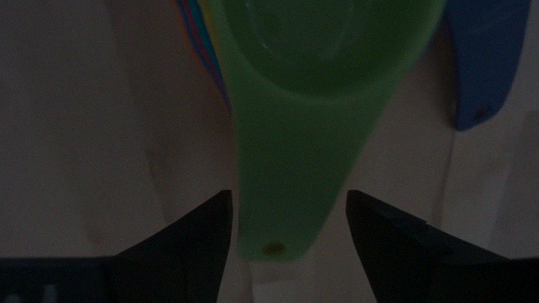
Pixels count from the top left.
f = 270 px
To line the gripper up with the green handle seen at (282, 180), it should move 0.5 centimeters to the left and 1.3 centimeters up.
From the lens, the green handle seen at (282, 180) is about 9.6 centimeters away.
